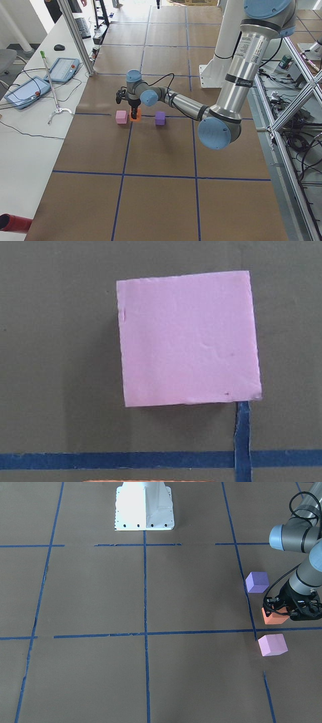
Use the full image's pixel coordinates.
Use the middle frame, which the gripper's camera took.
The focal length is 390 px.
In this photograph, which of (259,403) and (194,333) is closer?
(194,333)

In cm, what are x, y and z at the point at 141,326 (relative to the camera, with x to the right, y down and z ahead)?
(-0.9, -1.6, 17.8)

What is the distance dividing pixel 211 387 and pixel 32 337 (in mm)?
120

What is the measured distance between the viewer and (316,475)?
9.30 inches

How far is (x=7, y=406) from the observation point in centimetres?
23.0

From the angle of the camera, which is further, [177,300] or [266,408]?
[266,408]

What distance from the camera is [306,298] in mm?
245

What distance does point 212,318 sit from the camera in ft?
0.593

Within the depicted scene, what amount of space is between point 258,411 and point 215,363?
7.3cm

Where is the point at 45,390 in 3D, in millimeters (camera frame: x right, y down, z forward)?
(-70, 18, 232)

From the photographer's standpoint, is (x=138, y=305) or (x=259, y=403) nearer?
(x=138, y=305)

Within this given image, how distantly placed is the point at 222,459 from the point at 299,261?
5.14 inches

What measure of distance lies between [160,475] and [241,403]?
0.214 feet

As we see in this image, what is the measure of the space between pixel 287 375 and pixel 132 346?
0.360 feet

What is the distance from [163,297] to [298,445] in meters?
0.126

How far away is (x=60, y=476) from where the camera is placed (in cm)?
22.8

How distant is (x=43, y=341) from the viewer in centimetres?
23.4

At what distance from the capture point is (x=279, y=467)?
235mm

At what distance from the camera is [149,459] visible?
232mm

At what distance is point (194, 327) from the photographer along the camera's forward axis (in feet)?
0.590

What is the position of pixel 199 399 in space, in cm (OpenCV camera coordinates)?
(1.8, 1.7, 17.7)
